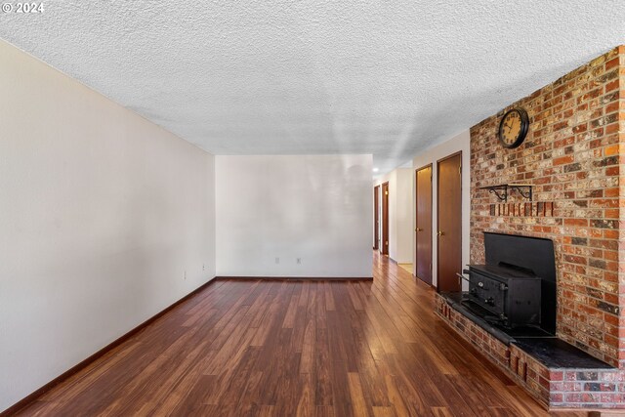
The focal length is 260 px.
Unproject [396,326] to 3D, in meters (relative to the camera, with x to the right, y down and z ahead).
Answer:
(0.97, 1.36, 2.99)

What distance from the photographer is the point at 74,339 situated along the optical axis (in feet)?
7.09

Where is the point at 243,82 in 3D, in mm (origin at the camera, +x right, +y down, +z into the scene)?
(-580, -1062, 2193)

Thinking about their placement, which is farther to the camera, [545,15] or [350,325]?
[350,325]

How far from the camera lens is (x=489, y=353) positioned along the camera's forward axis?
2311mm

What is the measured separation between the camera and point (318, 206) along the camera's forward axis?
16.8ft

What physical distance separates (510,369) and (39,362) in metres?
3.57

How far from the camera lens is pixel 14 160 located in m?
1.75

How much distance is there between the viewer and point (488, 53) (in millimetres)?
1789

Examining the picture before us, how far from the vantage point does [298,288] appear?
451cm

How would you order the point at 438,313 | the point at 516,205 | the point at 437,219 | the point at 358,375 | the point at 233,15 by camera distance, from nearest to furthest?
the point at 233,15 < the point at 358,375 < the point at 516,205 < the point at 438,313 < the point at 437,219

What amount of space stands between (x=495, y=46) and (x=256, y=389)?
293 cm

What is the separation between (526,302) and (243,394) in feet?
8.13

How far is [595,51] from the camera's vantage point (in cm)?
179

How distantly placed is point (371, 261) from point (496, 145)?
2877 mm

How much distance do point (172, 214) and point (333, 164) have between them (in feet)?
9.61

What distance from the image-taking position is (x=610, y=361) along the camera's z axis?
69.6 inches

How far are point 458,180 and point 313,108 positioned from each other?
7.82 ft

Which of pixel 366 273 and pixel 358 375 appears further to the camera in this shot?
pixel 366 273

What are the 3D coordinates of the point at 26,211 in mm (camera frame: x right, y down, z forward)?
(-1990, 20, 1813)

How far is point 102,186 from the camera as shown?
2.46 meters

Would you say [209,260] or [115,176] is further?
[209,260]

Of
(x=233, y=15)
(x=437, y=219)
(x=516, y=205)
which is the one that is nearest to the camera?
(x=233, y=15)
